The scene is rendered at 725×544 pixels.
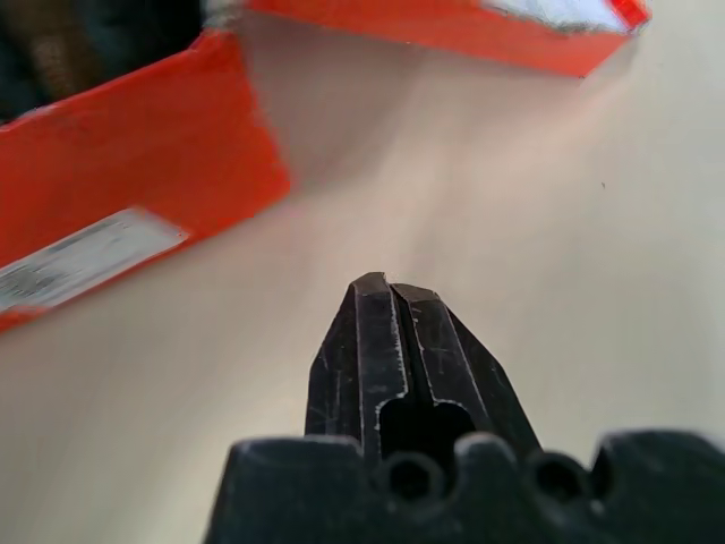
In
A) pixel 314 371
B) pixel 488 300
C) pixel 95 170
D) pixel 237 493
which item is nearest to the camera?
pixel 237 493

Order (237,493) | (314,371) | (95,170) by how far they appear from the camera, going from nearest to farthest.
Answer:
(237,493) → (314,371) → (95,170)

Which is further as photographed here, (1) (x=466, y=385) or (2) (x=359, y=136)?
(2) (x=359, y=136)

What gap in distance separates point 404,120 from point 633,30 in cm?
10.0

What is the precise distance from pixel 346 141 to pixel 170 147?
7.5cm

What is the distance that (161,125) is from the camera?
0.10 metres

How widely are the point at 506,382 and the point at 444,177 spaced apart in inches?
4.38

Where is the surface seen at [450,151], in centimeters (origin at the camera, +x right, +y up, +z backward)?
(3.4, 4.4, -16.7)

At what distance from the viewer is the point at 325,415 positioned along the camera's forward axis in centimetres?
6.0

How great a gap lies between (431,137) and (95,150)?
11.3cm

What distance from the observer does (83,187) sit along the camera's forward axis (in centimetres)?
10.1

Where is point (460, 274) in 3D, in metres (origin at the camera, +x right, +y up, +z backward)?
(0.036, -0.002, -0.156)

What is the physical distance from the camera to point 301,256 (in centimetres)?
15.5

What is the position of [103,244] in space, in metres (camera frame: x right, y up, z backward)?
(-0.071, 0.007, -0.124)

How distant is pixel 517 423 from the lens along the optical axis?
6.0 centimetres

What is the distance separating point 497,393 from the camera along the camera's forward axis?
64 mm

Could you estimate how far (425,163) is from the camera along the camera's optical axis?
165 mm

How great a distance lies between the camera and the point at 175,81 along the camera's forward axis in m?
0.09

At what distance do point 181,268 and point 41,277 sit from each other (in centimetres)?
4.0

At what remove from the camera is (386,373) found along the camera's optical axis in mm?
63

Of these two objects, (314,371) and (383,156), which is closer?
(314,371)

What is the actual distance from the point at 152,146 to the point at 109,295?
73 millimetres

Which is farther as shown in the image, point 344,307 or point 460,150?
point 460,150
